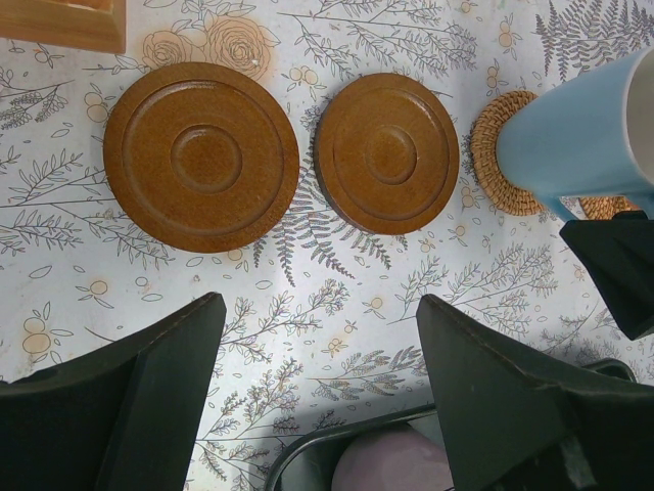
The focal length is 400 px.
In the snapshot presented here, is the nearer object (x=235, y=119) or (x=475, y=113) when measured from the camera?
(x=235, y=119)

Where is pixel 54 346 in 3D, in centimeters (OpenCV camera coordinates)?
(-15.1, 5.3, 21.6)

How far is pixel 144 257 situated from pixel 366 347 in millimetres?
158

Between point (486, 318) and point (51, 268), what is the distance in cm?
30.2

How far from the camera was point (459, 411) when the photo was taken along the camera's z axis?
105 mm

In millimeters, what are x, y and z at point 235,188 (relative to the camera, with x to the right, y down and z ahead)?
(-56, -37, 237)

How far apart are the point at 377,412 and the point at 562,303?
0.196 m

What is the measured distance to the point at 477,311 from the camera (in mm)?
317

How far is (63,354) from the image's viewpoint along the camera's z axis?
8.59 inches

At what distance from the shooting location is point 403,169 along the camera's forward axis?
10.98 inches

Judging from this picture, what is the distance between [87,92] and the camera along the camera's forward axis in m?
0.215

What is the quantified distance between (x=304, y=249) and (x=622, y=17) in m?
0.363

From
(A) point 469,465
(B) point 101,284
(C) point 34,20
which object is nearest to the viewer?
(A) point 469,465

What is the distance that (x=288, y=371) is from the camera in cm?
26.5

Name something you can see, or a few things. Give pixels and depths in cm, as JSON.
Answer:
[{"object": "round woven rattan coaster", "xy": [491, 153], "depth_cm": 30.5}]

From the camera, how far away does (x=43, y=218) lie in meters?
0.211

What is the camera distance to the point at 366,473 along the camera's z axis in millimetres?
243

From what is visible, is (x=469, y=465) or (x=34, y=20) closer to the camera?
(x=469, y=465)
